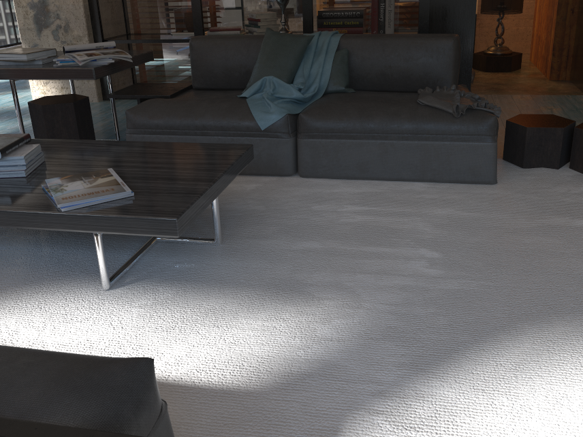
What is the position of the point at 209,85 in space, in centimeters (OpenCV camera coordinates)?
(-52, -84, 380)

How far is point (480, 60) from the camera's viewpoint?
29.2 ft

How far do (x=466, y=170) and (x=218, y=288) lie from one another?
1525 millimetres

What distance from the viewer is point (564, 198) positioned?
9.32 ft

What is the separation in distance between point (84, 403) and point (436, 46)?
2906mm

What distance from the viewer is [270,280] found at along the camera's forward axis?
222cm

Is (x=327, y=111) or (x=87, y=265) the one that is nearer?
(x=87, y=265)

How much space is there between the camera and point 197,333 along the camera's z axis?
1916 mm

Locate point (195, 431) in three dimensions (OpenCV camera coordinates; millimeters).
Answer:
(-238, 528, 1513)

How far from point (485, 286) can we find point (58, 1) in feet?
15.1

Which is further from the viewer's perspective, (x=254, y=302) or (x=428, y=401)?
(x=254, y=302)

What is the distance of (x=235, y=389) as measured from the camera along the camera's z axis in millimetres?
1653

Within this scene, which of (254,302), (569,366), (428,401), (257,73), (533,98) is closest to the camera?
(428,401)

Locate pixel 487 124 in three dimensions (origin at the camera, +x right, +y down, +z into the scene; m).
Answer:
(0.97, -0.47, 2.96)

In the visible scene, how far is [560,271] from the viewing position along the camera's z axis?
2.18m

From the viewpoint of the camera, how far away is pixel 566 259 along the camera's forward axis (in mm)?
2265

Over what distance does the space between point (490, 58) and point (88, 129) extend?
6.68 metres

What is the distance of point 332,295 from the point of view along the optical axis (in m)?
2.10

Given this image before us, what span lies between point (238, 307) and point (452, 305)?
28.1 inches

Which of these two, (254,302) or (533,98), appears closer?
(254,302)

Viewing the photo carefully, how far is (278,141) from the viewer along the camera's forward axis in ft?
10.6

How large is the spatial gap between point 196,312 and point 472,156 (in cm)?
169

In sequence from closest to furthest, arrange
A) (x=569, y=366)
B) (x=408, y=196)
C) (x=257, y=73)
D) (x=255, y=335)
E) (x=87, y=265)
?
1. (x=569, y=366)
2. (x=255, y=335)
3. (x=87, y=265)
4. (x=408, y=196)
5. (x=257, y=73)
